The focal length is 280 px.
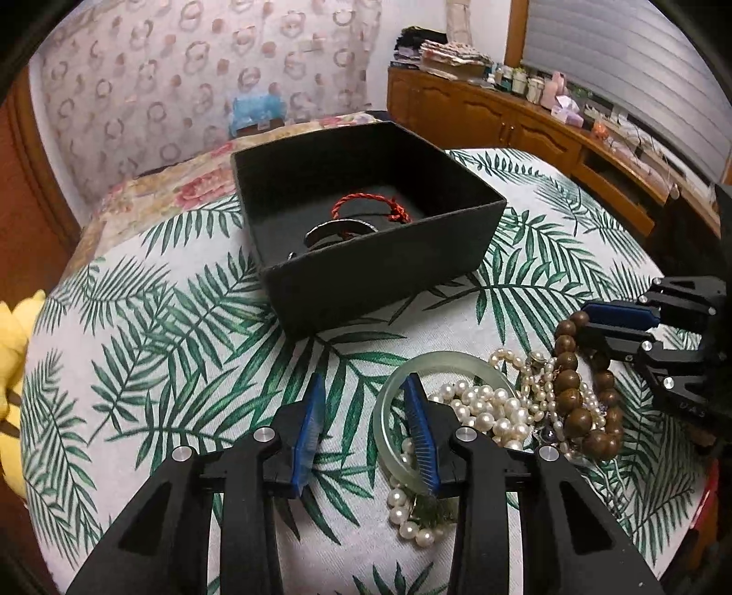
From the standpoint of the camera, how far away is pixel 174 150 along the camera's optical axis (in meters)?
1.308

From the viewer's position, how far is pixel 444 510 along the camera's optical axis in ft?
0.302

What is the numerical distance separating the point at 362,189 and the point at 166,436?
224 mm

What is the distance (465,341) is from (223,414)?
13.1cm

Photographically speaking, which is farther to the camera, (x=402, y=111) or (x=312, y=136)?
(x=402, y=111)

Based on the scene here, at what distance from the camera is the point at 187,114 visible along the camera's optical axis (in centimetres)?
117.6

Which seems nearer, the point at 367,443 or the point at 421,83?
the point at 367,443

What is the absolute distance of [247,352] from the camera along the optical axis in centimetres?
13.9

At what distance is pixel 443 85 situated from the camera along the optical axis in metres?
1.212

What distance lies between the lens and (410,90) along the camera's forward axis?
146.4cm

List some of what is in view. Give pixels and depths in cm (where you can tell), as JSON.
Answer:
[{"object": "wooden sideboard", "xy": [526, 132], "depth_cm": 94.4}, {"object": "red cord bracelet", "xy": [366, 201]}, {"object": "black box", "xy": [379, 283], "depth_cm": 13.4}, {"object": "floral bed", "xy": [183, 187], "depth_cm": 81.4}, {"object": "dark bangle", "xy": [338, 229]}, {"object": "brown wooden bead bracelet", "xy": [567, 380]}]

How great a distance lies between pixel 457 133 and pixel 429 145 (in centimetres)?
155.8

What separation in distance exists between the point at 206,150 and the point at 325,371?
2.010 m

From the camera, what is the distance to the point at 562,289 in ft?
0.557

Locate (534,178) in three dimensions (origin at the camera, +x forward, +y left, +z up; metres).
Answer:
(0.269, -0.204, 0.161)

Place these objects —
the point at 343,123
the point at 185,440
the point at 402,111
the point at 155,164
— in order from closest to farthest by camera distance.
1. the point at 185,440
2. the point at 343,123
3. the point at 155,164
4. the point at 402,111

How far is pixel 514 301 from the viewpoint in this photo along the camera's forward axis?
0.162 m

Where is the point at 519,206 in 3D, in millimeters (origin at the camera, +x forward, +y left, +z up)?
(228, -148, 101)
